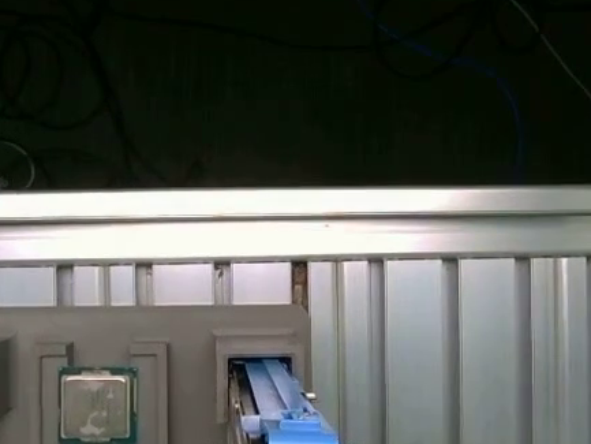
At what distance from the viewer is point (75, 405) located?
0.241 m

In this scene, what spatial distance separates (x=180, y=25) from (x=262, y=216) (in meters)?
0.945

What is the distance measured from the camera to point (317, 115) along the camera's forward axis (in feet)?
3.722

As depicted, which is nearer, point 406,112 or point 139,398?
point 139,398

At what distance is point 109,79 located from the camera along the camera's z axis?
3.569 ft

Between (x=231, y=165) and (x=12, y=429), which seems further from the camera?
(x=231, y=165)

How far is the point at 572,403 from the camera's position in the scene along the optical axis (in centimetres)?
29.2

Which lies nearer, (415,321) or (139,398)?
(139,398)

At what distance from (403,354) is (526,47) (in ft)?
3.619

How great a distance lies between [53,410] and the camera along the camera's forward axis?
0.241 metres

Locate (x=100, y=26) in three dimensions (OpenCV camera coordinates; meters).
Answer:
(-0.396, -0.395, 1.091)

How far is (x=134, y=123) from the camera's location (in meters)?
1.088

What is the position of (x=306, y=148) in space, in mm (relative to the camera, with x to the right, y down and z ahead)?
(21, -150, 1127)

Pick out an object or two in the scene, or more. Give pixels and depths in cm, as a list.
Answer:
- disk (291, 429): 13.6 cm
- ribbed aluminium table (501, 377): 28.8 cm
- square processor chip (98, 407): 24.2 cm

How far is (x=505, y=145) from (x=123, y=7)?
2.762ft

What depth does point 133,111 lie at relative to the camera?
1.089 m

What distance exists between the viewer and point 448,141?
116.8 centimetres

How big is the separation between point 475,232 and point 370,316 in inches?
2.80
